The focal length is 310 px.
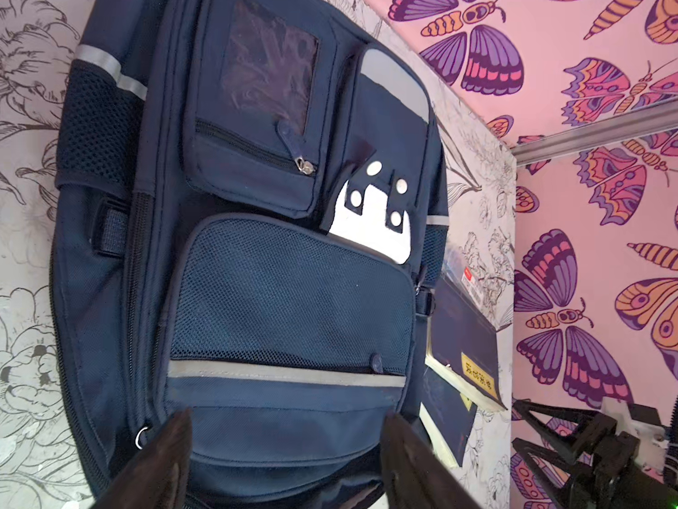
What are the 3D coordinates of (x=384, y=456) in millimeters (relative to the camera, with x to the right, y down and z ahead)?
(13, 58, 99)

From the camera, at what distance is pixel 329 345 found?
25.0cm

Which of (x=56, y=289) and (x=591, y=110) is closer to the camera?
(x=56, y=289)

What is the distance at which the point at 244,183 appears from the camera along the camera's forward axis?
0.211 m

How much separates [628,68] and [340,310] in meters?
0.636

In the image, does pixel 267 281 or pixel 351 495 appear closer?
pixel 267 281

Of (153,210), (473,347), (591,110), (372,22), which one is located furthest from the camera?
(591,110)

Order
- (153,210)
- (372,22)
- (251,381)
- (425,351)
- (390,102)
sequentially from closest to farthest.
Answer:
(153,210), (251,381), (390,102), (425,351), (372,22)

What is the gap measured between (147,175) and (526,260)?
0.786 m

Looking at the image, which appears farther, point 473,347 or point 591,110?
point 591,110

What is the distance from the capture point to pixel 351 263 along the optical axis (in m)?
0.269

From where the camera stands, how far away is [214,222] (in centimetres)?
18.9

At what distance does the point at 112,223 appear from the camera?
15.9cm

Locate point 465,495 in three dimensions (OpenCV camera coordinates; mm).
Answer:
(26, 48, 72)

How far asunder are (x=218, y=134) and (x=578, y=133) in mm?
776

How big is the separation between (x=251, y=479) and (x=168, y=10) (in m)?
0.292

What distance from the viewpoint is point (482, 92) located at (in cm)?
62.6

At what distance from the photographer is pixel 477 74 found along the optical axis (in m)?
0.584

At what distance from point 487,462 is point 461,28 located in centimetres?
65.9

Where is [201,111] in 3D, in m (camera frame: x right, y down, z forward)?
(-0.092, -0.089, 0.191)

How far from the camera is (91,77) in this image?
0.158m

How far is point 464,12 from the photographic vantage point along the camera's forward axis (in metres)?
0.477

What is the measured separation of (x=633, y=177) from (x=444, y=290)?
0.474 m
